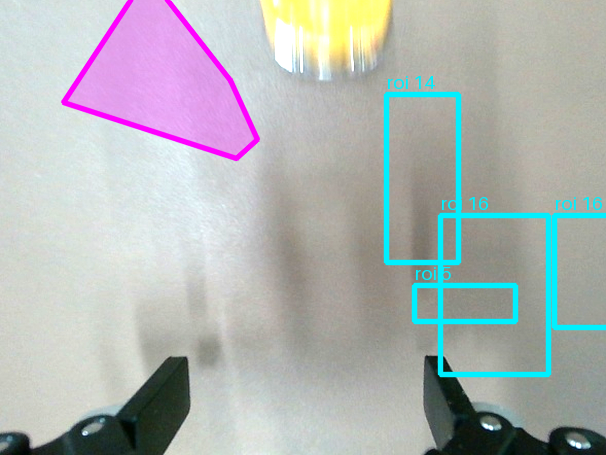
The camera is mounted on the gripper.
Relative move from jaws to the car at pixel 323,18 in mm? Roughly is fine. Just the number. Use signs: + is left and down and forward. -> (-7, -134, -8)
